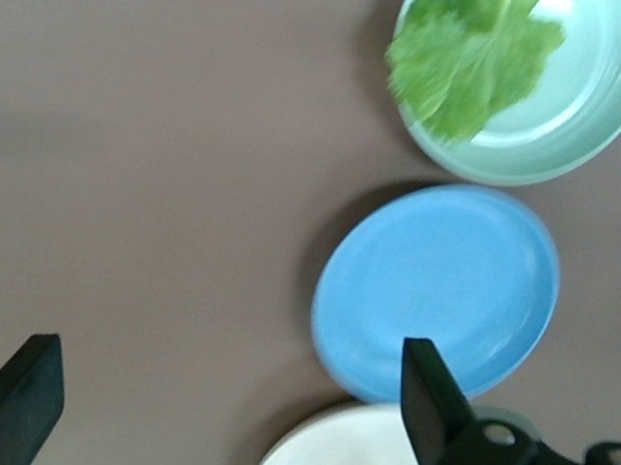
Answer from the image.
1. As the wrist camera sees it, which direction, right or left, takes the gripper away from contact with the leaf located at 468,49?
Left
2. If the leaf located at 468,49 is the target, is a rightward correction in the camera view the wrong move?
No
